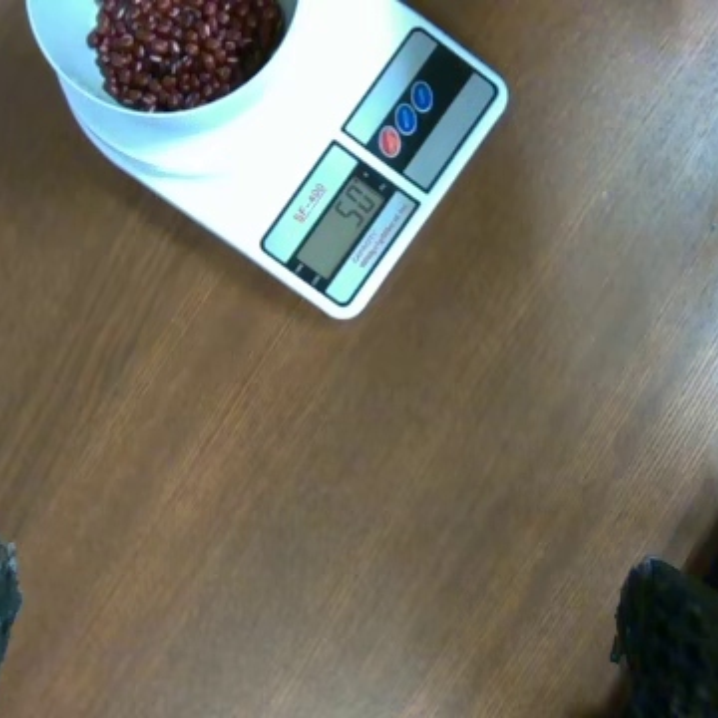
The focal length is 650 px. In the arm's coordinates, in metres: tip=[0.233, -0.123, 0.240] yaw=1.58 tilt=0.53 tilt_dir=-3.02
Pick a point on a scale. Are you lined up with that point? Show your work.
Scale: at (342, 156)
Going straight down, the gripper lands at: (356, 455)
Gap right in the image ≈ -0.008 m
Gap up in the image ≈ 0.154 m
Image right, in the arm's axes = (cos(yaw), sin(yaw)) = (cos(1.58), sin(1.58)) = (-0.009, 1.000)
Image up, in the arm's axes = (-sin(yaw), cos(yaw)) = (-1.000, -0.009)
Move = gap right × image right + gap up × image up = -0.008 × (-0.009, 1.000) + 0.154 × (-1.000, -0.009) = (-0.154, -0.009) m
Target = tip + move = (0.233, -0.123) + (-0.154, -0.009) = (0.079, -0.132) m
Distance to move = √((-0.154)² + (-0.009)²) = 0.154 m
Lined up (within 0.02 m)? 0.154 ≥ 0.02, so no
